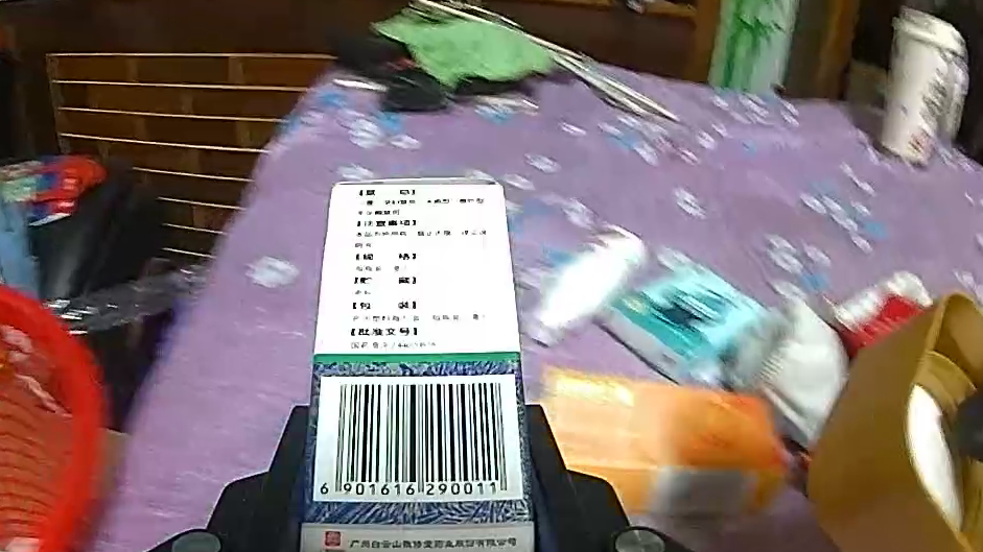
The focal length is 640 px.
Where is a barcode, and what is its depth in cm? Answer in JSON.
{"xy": [420, 437], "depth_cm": 9.4}
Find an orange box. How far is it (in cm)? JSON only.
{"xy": [664, 441], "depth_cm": 22.0}
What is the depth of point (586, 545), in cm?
7.7
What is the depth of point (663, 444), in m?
0.219
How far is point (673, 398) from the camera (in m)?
0.240
